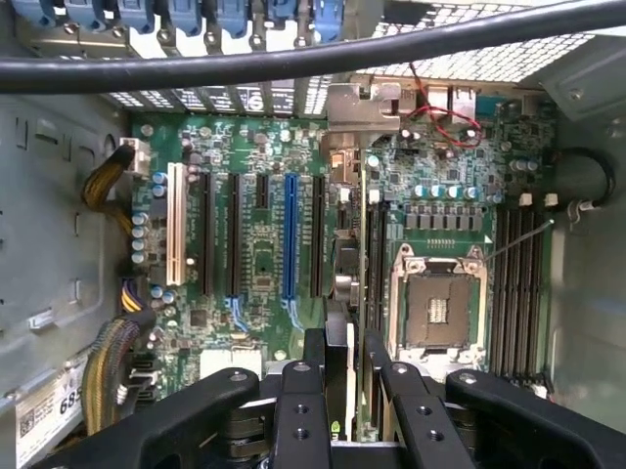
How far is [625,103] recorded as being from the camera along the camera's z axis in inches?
8.22

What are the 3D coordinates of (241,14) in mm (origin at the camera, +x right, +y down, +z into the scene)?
(-30, -94, 160)

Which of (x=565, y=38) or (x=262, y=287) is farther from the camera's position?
(x=262, y=287)

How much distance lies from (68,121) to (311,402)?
0.681 ft

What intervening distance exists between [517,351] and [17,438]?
1.061ft

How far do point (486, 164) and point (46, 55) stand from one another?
28.6 cm

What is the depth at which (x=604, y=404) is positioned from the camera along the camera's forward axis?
25.0 cm

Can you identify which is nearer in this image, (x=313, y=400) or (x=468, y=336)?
(x=313, y=400)

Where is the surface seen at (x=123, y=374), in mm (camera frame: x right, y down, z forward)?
(-135, 97, 273)

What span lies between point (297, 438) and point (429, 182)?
9.77 inches

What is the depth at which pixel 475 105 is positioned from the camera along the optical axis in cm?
28.2

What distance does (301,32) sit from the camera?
174 millimetres

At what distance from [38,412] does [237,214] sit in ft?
0.523

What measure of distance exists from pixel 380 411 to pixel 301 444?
0.139 ft

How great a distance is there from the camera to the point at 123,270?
284 millimetres

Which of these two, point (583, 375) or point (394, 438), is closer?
point (394, 438)

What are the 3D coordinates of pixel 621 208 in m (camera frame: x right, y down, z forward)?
(0.197, -0.019, 0.242)

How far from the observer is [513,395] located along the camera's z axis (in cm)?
9.5

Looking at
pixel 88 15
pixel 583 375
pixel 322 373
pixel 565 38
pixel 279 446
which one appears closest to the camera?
pixel 279 446

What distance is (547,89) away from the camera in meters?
0.244

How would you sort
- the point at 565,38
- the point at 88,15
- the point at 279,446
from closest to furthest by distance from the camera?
the point at 279,446, the point at 88,15, the point at 565,38

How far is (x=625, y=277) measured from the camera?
23.8 cm

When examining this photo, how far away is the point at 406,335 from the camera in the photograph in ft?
0.966
